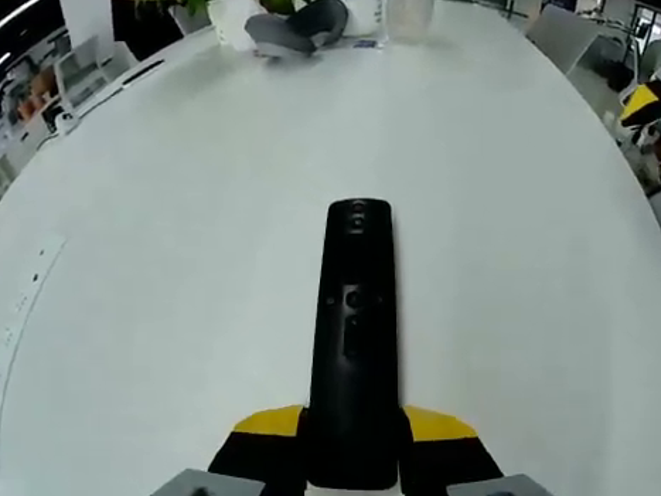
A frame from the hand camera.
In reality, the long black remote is 35 millimeters wide.
